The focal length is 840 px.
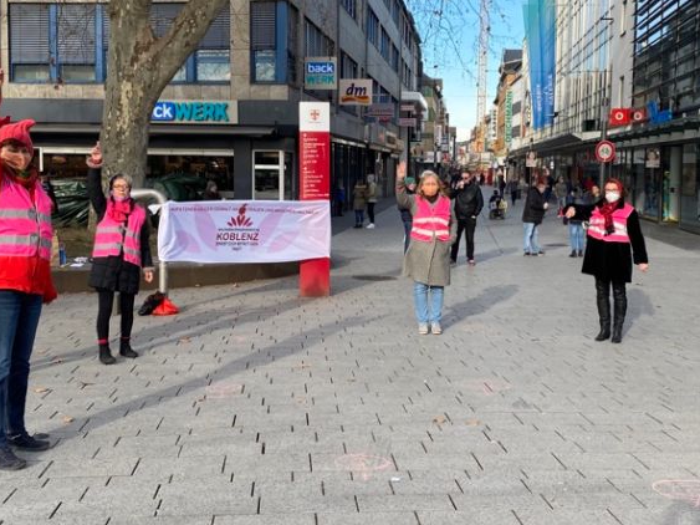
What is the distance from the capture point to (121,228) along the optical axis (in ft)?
25.6

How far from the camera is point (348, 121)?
3241 cm

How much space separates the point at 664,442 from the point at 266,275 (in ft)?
28.4

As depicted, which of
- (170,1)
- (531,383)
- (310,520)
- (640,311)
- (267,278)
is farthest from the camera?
(170,1)

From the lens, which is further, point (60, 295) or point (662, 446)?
point (60, 295)

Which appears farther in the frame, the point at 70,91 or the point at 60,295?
the point at 70,91

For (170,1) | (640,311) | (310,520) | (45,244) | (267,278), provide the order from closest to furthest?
(310,520) → (45,244) → (640,311) → (267,278) → (170,1)

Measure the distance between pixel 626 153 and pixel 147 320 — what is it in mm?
29312

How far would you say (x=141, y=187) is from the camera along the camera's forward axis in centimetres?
1154

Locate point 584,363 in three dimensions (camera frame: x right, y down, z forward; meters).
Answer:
(2.15, 0.93, 7.65)

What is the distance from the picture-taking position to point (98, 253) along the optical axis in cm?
769

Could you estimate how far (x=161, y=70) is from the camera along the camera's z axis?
11.0m

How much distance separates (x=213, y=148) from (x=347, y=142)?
10.1 metres

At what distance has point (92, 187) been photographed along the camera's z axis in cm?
778

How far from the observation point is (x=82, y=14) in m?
23.5

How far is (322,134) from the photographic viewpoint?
38.3ft

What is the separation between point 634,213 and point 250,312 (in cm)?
465

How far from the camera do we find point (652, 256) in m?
17.6

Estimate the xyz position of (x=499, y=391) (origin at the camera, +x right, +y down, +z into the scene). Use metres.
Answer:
(1.18, 1.01, 6.64)

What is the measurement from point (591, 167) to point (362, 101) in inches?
732

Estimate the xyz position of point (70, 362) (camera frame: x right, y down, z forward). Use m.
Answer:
(-2.47, 0.88, 7.65)

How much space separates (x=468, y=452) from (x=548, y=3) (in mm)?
50810

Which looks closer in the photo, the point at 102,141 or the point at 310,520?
the point at 310,520
